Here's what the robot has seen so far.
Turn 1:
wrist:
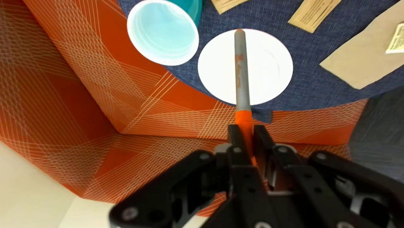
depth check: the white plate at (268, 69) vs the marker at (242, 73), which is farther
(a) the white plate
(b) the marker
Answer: (a) the white plate
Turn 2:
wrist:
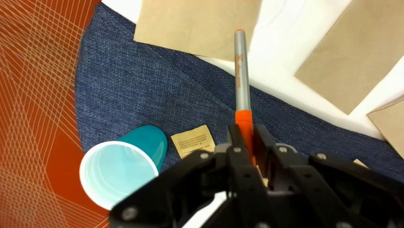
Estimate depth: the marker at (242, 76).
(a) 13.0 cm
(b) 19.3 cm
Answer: (b) 19.3 cm
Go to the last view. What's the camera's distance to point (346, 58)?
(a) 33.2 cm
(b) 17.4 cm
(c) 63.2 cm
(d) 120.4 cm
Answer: (a) 33.2 cm
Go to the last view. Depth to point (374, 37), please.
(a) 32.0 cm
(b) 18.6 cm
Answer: (a) 32.0 cm
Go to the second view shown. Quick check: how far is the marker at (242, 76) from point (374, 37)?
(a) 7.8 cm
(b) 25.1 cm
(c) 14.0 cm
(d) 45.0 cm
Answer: (b) 25.1 cm
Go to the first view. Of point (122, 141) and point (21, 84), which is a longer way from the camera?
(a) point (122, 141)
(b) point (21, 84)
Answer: (a) point (122, 141)
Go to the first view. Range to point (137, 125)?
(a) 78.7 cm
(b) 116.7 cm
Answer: (b) 116.7 cm
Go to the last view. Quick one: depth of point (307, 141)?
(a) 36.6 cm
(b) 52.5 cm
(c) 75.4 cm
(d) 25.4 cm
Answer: (a) 36.6 cm
